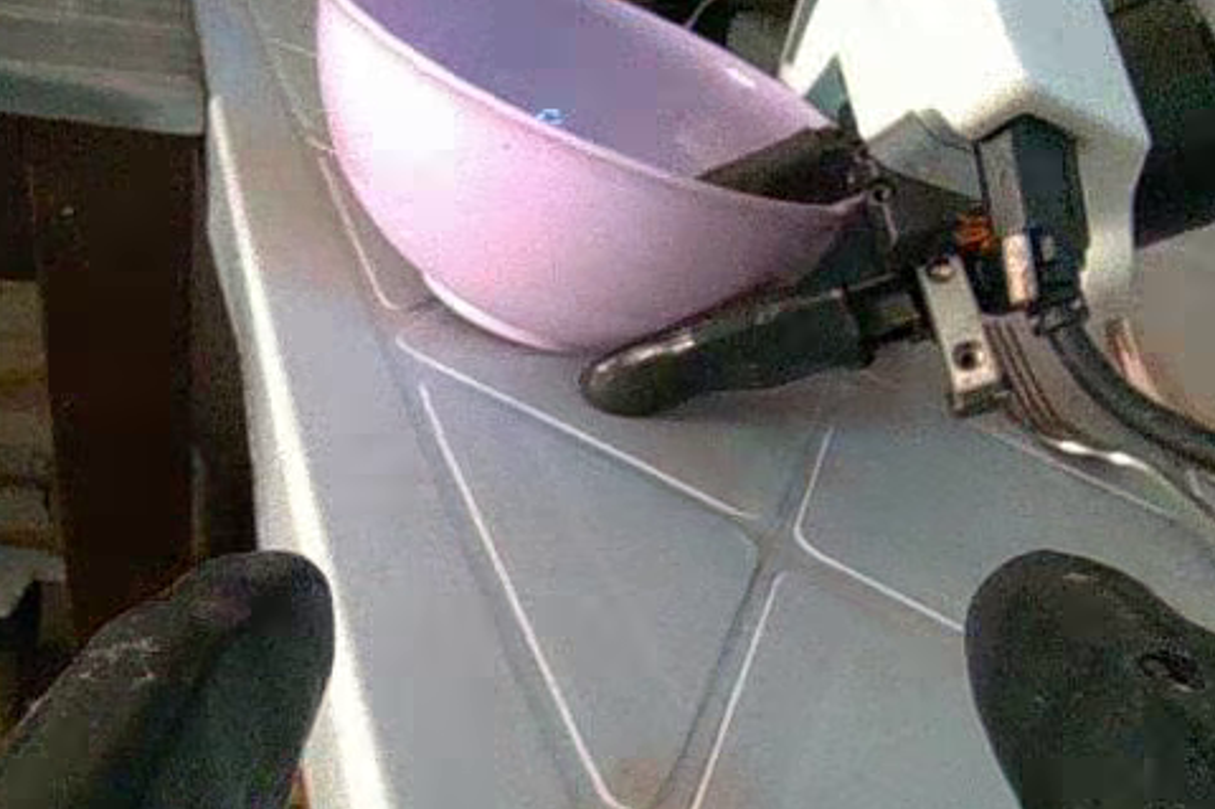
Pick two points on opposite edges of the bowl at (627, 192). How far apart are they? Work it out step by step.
Real size ≈ 11.4 cm
Edge pixels: (320, 81), (816, 261)
Size in the image = √((816 − 320)² + (261 − 81)²) = 528 px
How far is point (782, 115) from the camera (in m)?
0.279
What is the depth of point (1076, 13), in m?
0.150
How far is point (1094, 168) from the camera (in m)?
0.156
